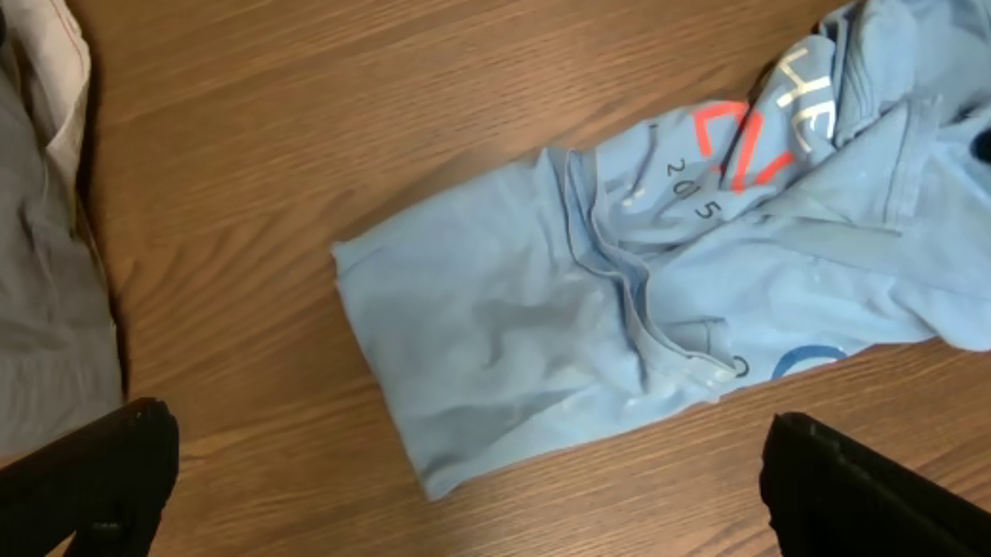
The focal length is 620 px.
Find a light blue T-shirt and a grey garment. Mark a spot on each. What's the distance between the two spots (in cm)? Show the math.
Light blue T-shirt: at (659, 268), depth ≈ 37.6 cm
Grey garment: at (0, 293), depth ≈ 32.9 cm
Difference in the image plane ≈ 36.7 cm
Depth difference = 37.6 - 32.9 = 4.7 cm
Straight-line distance = sqrt(difference in the image plane^2 + depth difference^2) = sqrt(36.7^2 + 4.7^2) = 37.0 cm
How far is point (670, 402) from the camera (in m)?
0.356
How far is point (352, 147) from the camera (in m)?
0.403
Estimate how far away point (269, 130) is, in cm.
40.3
